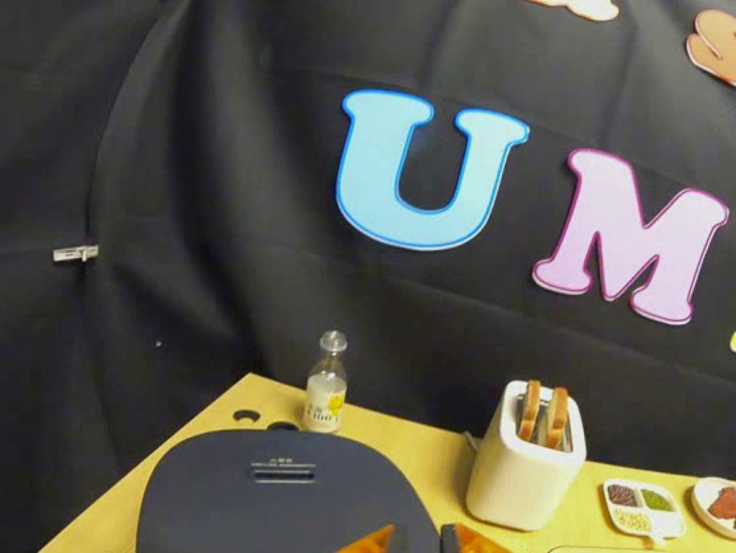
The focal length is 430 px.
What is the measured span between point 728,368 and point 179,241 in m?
1.207

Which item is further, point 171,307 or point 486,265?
point 171,307

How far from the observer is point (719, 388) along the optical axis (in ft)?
2.117

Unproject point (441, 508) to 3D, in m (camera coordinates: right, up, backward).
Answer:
(0.097, -0.369, -0.505)

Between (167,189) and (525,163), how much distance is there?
703 mm

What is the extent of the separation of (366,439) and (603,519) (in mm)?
430

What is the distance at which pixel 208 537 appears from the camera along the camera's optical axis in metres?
0.215

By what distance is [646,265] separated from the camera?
663 mm

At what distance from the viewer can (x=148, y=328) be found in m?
0.841

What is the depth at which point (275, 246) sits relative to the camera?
0.781 metres

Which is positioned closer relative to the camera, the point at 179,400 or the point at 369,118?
the point at 369,118

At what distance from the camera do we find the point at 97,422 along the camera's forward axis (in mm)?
792

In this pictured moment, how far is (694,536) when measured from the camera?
16.39 inches

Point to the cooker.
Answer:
[283, 520]

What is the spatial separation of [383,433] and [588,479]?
0.394 metres

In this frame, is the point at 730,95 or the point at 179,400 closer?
the point at 730,95

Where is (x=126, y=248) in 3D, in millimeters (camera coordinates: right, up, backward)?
(-522, 87, -805)

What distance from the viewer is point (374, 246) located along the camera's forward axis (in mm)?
760
